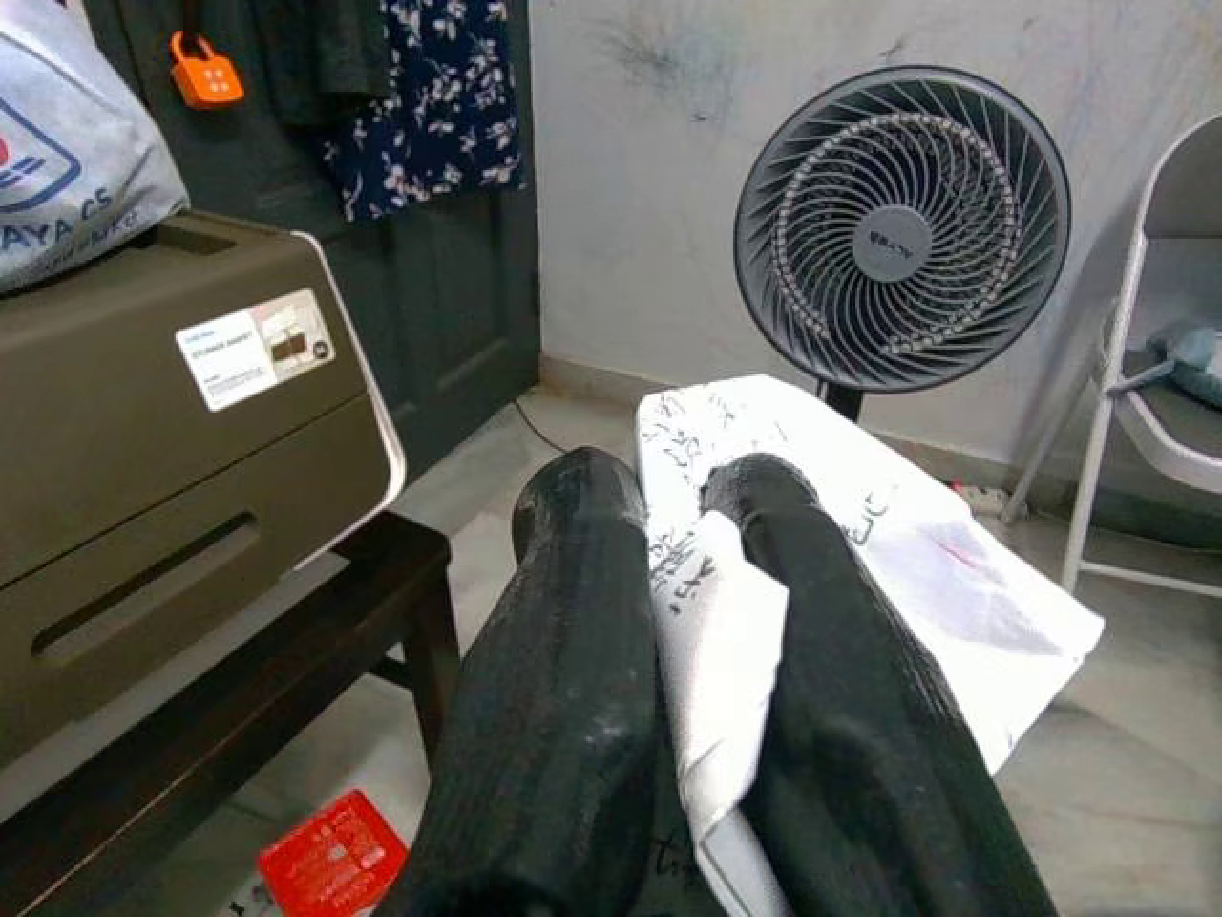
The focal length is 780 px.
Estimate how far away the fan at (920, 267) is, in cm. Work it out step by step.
Actual span: about 27.1 cm
Edge pixels: (831, 88), (972, 370)
Span in the image = sqrt((972 - 831)^2 + (370 - 88)^2) = 315 px
Distance = focal length * actual span / span in the image = 780 * 27.1 / 315 = 67.1 cm
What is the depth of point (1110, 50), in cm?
115.3
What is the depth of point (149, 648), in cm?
45.2
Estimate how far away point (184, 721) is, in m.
0.55
